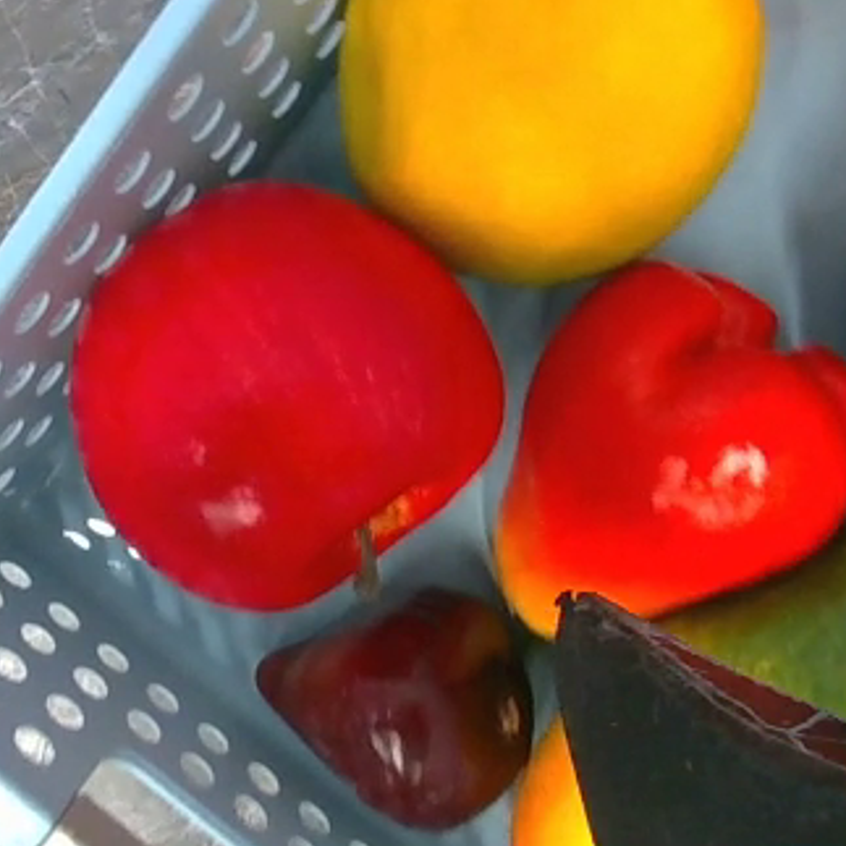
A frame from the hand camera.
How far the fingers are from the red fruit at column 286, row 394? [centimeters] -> 3.6 centimeters
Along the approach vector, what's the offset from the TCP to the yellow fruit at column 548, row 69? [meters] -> 0.079 meters
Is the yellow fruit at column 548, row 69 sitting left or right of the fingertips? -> Right
